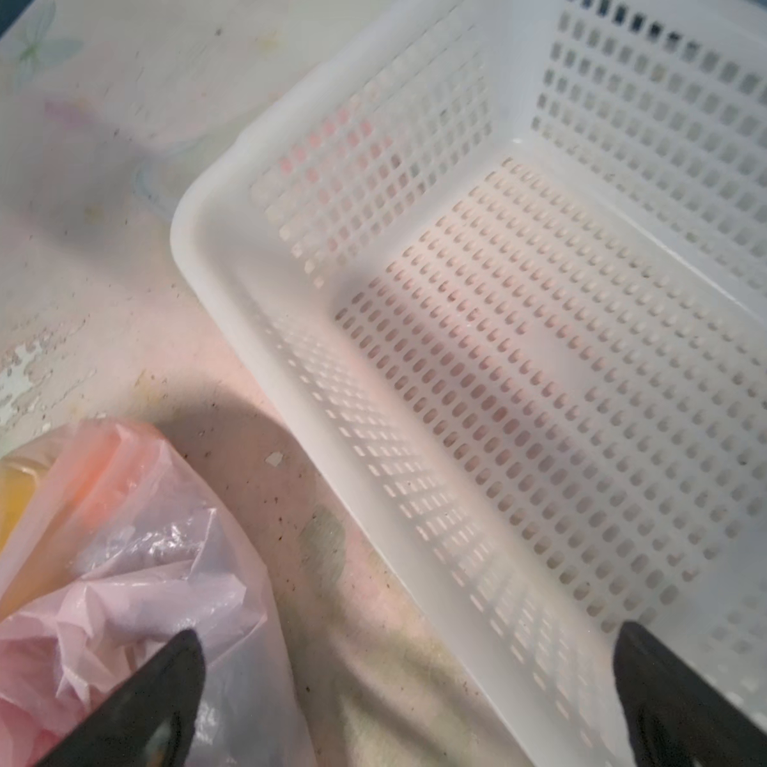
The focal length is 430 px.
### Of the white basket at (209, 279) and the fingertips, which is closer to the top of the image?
the white basket at (209, 279)

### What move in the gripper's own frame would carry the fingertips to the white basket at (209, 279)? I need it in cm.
left by 8.4 cm, then up by 4.5 cm, then forward by 12.9 cm

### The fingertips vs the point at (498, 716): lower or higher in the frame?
higher

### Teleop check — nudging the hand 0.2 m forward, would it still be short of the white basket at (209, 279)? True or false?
false

